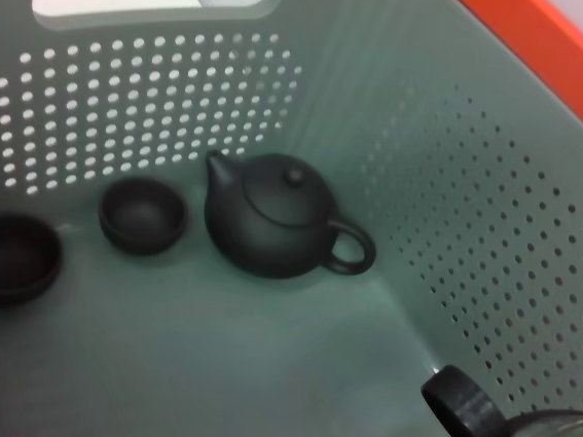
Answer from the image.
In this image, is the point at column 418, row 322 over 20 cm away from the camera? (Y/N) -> Y
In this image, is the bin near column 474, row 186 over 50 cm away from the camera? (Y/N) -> N
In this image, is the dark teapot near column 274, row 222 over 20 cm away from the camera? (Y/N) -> Y
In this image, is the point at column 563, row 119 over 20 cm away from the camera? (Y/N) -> Y
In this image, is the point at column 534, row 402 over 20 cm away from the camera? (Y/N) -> Y
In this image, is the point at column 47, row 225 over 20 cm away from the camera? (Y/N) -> Y
